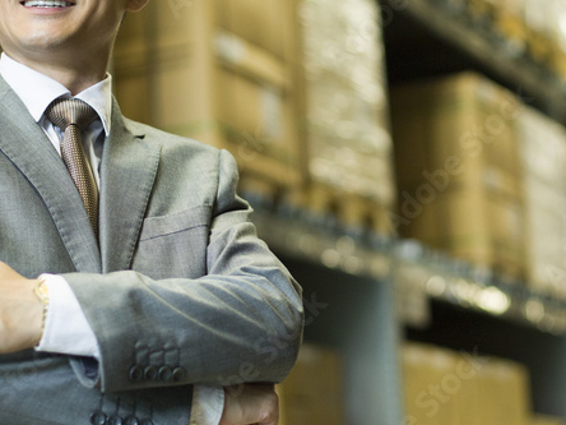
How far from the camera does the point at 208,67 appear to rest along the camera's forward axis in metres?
2.95

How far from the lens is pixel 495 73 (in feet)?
17.5

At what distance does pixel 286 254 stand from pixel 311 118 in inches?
14.7

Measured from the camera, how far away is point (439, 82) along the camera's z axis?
14.8 ft

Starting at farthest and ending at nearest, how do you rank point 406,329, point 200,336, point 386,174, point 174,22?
point 406,329, point 386,174, point 174,22, point 200,336

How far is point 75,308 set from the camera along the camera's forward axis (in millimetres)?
1333

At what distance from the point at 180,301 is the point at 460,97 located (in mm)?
3164

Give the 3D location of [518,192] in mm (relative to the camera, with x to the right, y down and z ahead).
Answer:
(843, -73, 4586)

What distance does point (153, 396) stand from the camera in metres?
1.41

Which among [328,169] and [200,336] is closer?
[200,336]

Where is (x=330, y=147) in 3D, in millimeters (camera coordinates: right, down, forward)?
(129, -176, 3467)

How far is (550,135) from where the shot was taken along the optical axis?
492cm

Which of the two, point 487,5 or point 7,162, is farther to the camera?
point 487,5

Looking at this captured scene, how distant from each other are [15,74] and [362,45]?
2.22m

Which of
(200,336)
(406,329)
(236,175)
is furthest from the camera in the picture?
(406,329)

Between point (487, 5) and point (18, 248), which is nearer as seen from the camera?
point (18, 248)

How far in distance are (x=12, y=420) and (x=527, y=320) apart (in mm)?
3496

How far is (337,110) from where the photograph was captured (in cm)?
352

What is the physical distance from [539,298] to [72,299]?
3.60 metres

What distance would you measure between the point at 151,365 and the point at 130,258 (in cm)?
21

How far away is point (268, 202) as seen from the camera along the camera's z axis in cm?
317

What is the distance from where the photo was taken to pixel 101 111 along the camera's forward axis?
1.62m

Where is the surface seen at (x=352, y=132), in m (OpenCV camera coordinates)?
(0.19, -0.22, 3.59)
